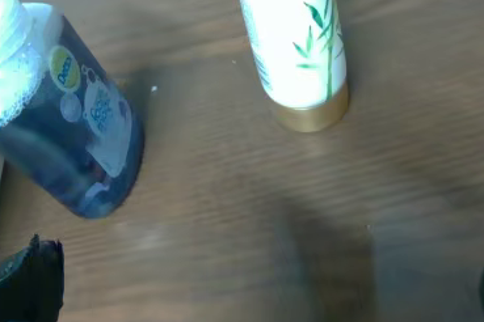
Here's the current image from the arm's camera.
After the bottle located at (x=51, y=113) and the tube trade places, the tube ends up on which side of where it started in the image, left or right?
left

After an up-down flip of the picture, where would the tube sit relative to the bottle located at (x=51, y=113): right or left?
right

